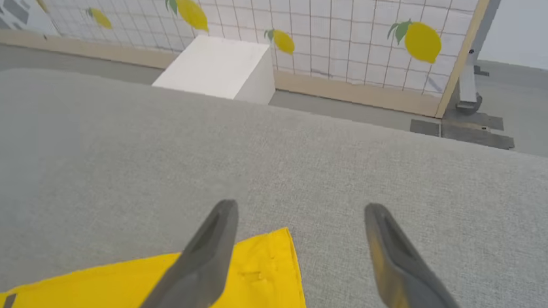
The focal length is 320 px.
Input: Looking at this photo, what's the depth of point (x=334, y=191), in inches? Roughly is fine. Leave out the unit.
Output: 11
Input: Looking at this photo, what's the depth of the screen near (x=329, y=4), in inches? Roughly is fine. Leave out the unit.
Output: 29
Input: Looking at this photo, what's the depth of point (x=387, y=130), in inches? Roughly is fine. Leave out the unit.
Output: 13
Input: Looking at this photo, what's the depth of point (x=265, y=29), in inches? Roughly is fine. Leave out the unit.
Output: 33
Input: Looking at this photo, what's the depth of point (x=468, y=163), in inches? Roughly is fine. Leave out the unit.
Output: 12
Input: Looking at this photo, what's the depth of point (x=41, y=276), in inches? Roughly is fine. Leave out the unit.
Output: 10
